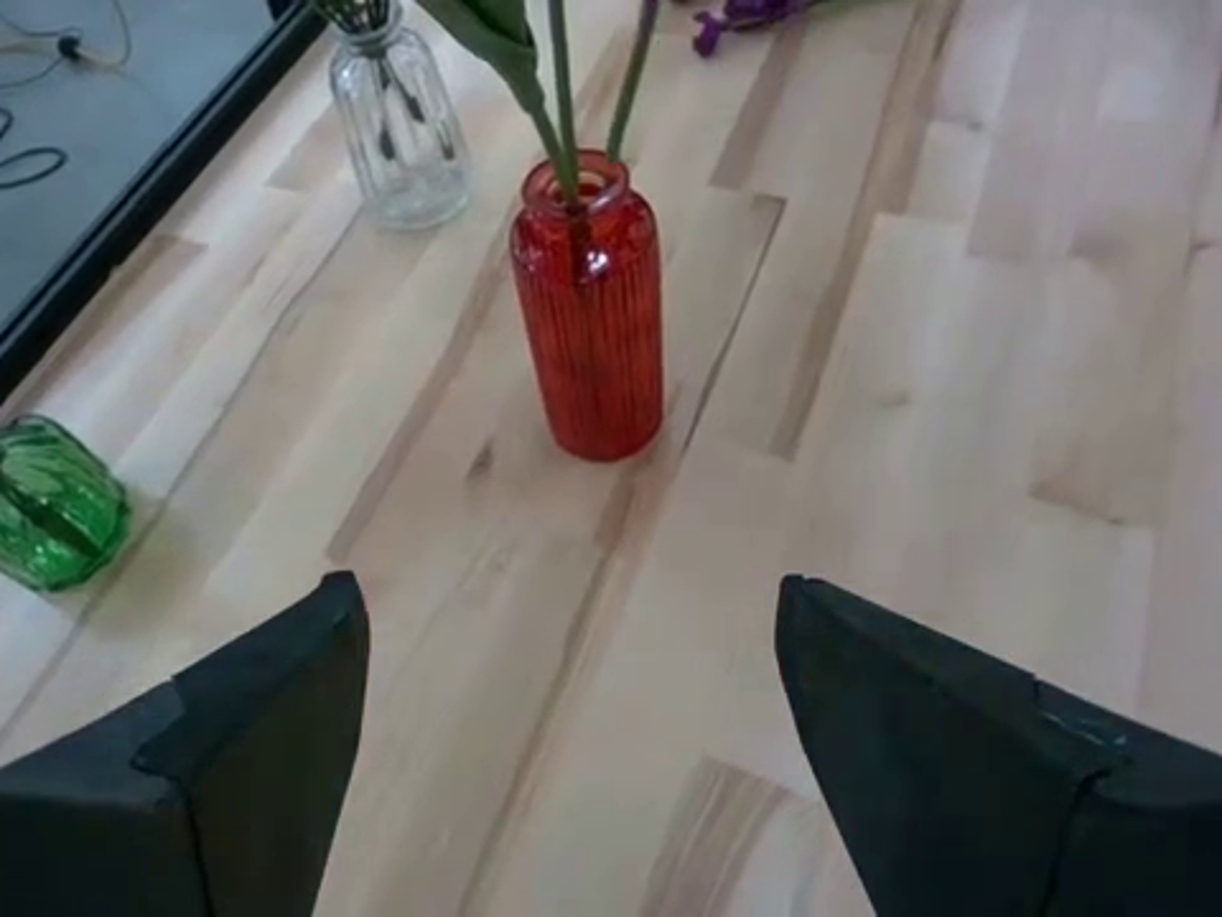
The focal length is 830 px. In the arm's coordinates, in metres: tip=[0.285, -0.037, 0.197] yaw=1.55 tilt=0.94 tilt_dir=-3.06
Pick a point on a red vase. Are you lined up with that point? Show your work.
Red vase: at (586, 266)
Going straight down, the gripper lands at: (616, 852)
Offset right in the image ≈ 0.006 m, after correcting for the viewing angle (in raw pixels, the point is left of the landing spot)
Offset up in the image ≈ 0.162 m
Image right, in the arm's axes = (cos(yaw), sin(yaw)) = (cos(1.55), sin(1.55)) = (0.021, 1.000)
Image up, in the arm's axes = (-sin(yaw), cos(yaw)) = (-1.000, 0.021)
Move = offset right × image right + offset up × image up = 0.006 × (0.021, 1.000) + 0.162 × (-1.000, 0.021) = (-0.162, 0.009) m
Goal = tip + move = (0.285, -0.037) + (-0.162, 0.009) = (0.123, -0.028) m
Distance to move = √((-0.162)² + 0.009²) = 0.162 m
Lined up (within 0.02 m)? 0.162 ≥ 0.02, so no
